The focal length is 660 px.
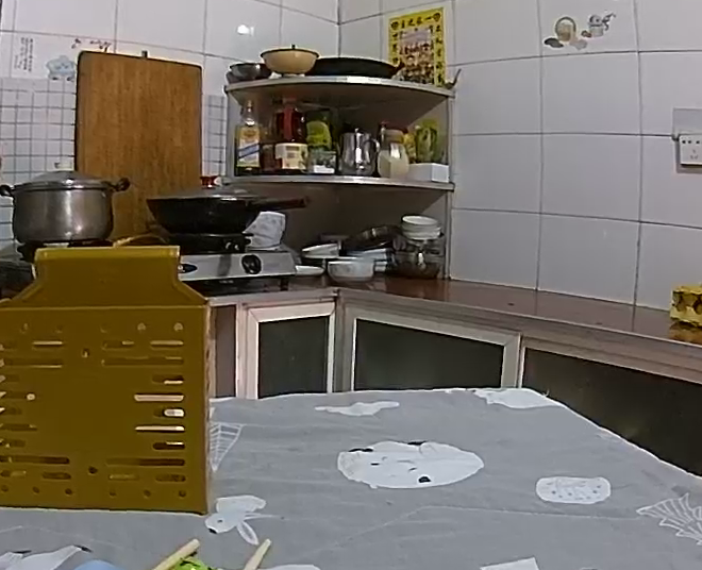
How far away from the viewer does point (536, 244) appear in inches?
77.42

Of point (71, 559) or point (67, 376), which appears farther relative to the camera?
point (67, 376)

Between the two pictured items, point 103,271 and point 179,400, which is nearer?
point 179,400

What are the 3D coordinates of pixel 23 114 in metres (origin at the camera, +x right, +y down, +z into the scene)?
(-0.888, -0.506, 1.627)

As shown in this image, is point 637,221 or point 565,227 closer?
point 637,221

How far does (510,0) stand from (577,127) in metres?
0.49

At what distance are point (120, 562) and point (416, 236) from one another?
1.86 m

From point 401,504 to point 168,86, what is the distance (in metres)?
1.81

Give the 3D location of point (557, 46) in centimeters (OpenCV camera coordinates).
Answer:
(64.2, -74.7, 186.5)

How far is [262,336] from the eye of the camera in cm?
158.2

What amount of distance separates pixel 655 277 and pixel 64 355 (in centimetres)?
169.1

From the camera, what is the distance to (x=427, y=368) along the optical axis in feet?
5.18

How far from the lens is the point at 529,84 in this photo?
1.95m

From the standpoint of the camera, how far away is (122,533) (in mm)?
344

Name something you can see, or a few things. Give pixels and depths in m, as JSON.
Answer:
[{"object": "wok", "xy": [217, 211], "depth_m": 1.643}, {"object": "yellow slotted utensil holder", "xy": [92, 397], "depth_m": 0.369}]

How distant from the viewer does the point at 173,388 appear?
378 millimetres

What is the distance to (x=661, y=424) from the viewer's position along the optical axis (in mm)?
1199

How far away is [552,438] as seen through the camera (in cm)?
56.1
